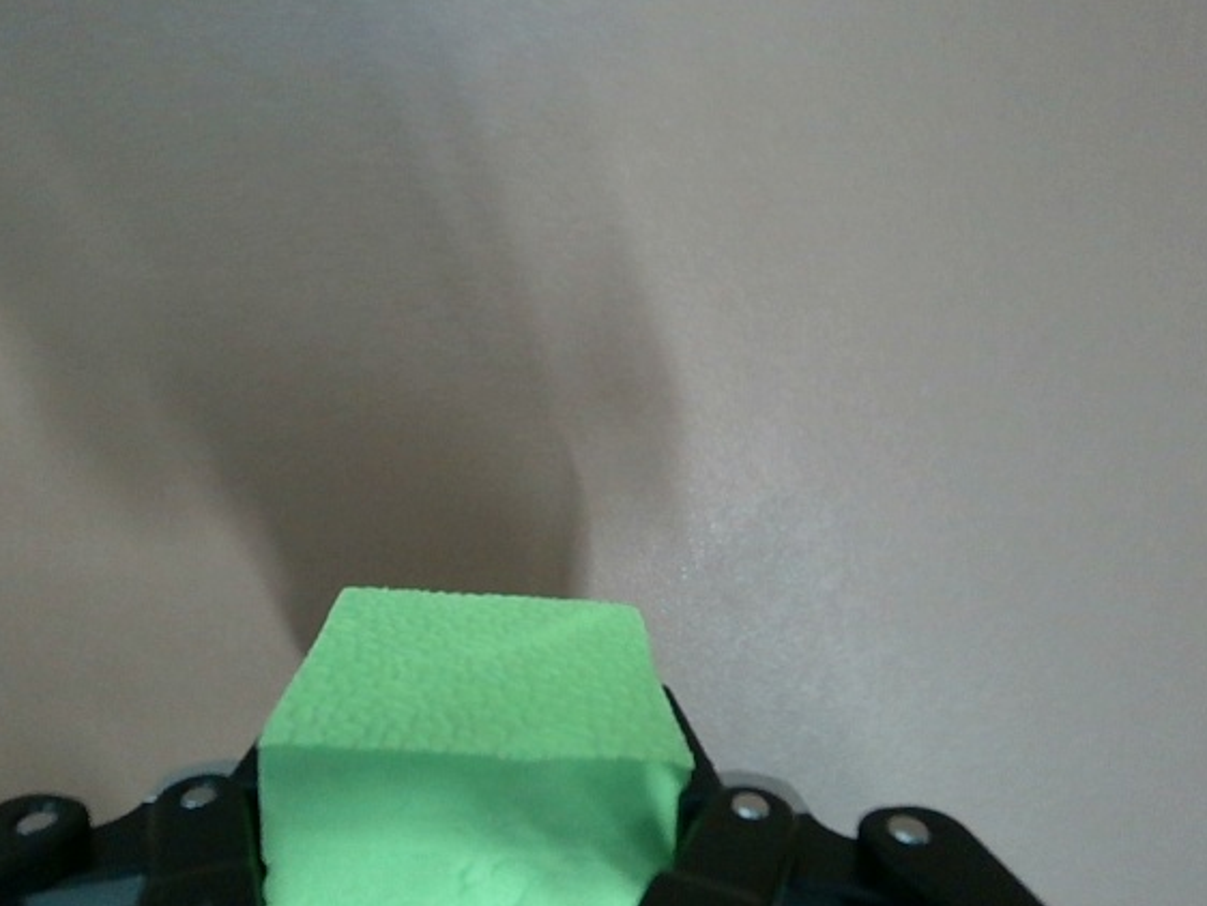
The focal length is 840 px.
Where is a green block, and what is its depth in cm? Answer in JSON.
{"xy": [477, 756], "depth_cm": 11.3}
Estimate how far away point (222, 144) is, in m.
0.181
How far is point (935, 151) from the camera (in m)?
0.179
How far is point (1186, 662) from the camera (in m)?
0.204
